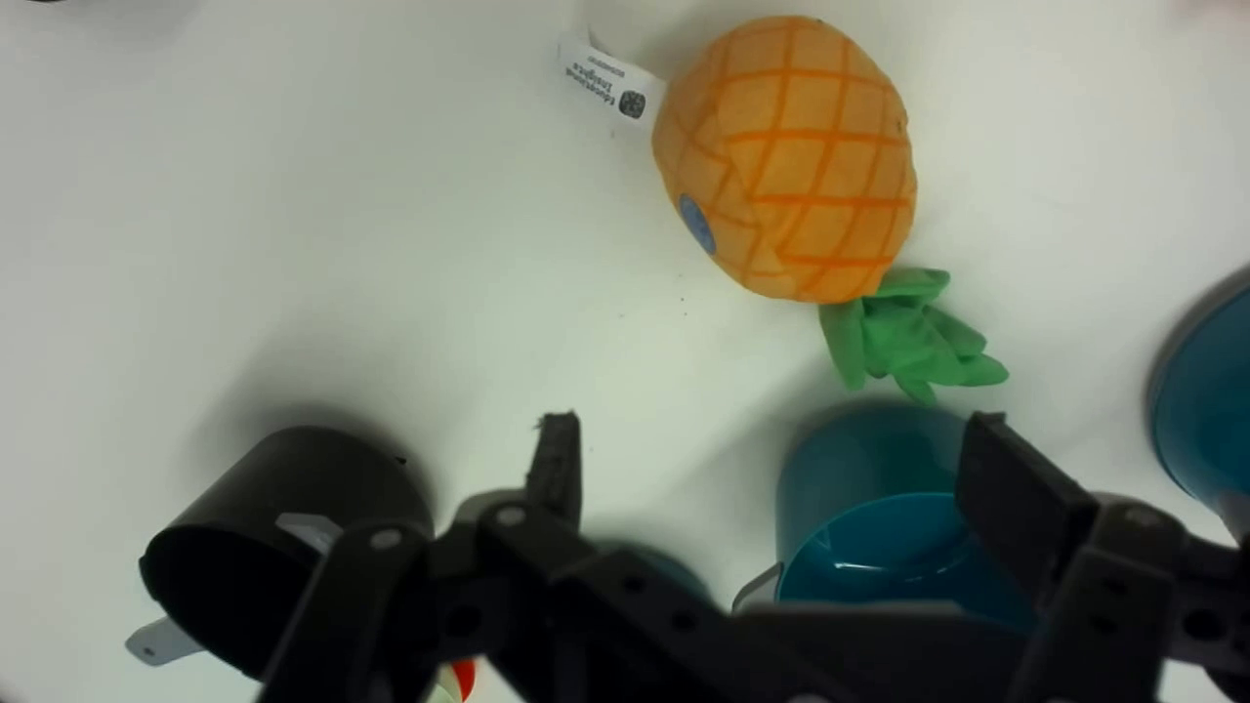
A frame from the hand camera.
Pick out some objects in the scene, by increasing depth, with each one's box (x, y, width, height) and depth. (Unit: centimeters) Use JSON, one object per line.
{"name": "teal cup", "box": [1148, 272, 102, 268], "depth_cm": 29.7}
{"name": "black cup", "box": [140, 427, 293, 253], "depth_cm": 34.7}
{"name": "teal cup", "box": [735, 405, 300, 225], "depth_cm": 35.7}

